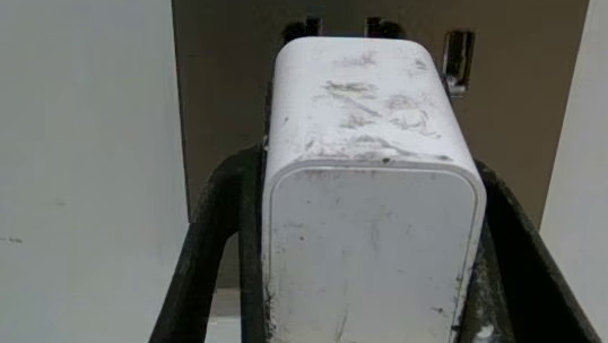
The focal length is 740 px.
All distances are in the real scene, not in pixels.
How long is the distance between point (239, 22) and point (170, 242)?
2.39 inches

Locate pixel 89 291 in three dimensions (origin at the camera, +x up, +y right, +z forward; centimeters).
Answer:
(-3.1, -5.6, 18.8)

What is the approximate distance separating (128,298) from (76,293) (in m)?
0.013

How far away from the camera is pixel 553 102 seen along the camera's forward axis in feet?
0.537

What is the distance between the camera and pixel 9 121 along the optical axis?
6.59 inches

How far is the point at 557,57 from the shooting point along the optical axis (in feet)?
0.520

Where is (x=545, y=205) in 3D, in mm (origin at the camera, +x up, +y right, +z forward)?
(-8, 58, 177)

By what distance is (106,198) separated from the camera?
177 millimetres

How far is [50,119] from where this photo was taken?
16.7 cm

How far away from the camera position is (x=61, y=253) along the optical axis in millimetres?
183

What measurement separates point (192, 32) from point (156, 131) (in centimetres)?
2.8

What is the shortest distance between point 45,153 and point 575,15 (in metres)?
0.121

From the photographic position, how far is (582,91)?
0.558ft

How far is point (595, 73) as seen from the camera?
168mm

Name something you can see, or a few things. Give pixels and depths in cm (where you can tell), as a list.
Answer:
- wall socket (537,61): 15.9 cm
- adapter (372,242)
